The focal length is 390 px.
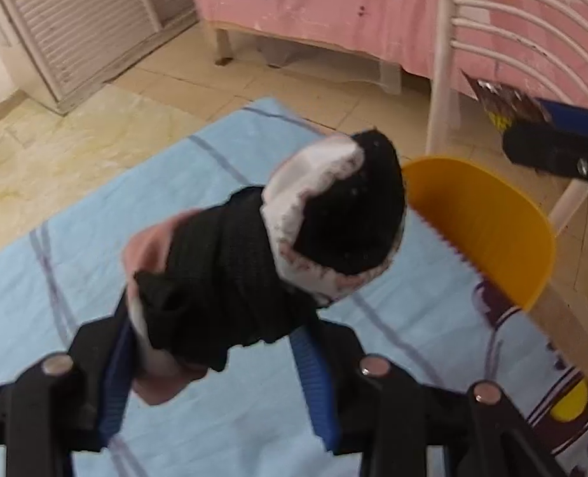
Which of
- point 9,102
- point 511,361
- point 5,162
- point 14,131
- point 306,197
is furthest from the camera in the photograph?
point 9,102

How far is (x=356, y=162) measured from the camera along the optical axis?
3.29 inches

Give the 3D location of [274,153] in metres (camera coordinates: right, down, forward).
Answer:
(-0.015, -0.067, 0.304)

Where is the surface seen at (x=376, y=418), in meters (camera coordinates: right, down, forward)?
(0.017, 0.035, 0.070)

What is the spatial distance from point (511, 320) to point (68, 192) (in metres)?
1.589

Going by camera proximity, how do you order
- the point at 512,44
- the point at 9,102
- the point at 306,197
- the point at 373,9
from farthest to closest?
the point at 9,102, the point at 373,9, the point at 512,44, the point at 306,197

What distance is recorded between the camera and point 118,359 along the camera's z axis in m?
0.077

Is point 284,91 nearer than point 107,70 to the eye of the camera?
Yes

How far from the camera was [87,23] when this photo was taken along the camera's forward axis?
1574 millimetres

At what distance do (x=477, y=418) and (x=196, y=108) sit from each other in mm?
1699

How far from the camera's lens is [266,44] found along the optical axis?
5.588 ft

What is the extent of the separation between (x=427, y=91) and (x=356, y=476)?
63.19 inches

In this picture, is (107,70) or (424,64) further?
(107,70)

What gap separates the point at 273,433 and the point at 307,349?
120mm

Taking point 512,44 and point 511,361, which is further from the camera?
point 512,44

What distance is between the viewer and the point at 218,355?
0.276 feet

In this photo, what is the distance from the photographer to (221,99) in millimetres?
1611

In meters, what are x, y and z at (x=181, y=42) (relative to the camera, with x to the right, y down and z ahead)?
(-0.619, -1.137, 1.998)

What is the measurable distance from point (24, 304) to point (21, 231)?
4.496ft

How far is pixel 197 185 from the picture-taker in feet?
0.965

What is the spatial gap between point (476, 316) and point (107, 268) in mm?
246

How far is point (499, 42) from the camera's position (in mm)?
960

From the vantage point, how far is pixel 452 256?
9.42 inches
